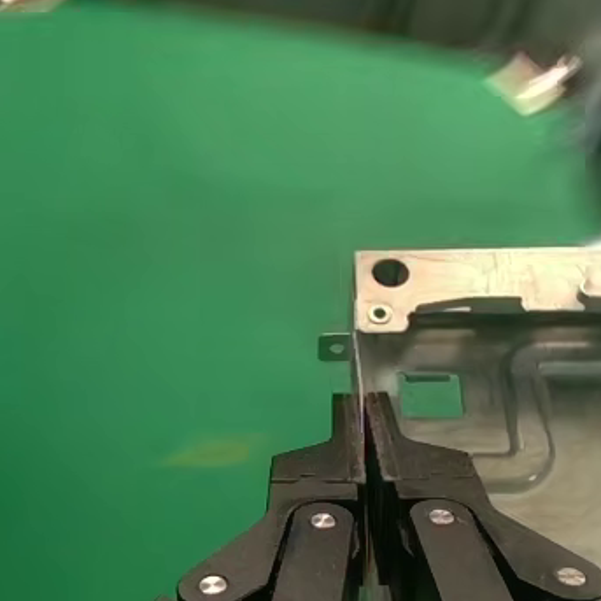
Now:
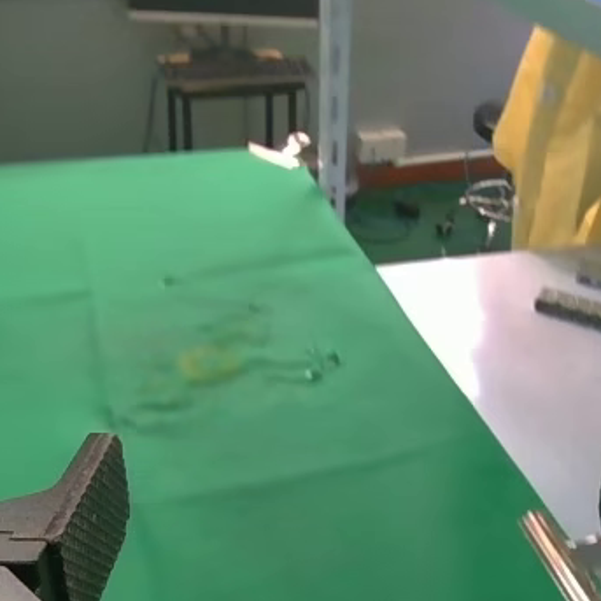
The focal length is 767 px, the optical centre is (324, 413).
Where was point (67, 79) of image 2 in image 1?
out of view
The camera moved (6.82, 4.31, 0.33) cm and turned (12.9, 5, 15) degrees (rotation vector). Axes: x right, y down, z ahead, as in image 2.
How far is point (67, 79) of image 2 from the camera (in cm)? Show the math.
In image 1: out of view, so can't triangulate
Estimated depth ~ 218.6 cm
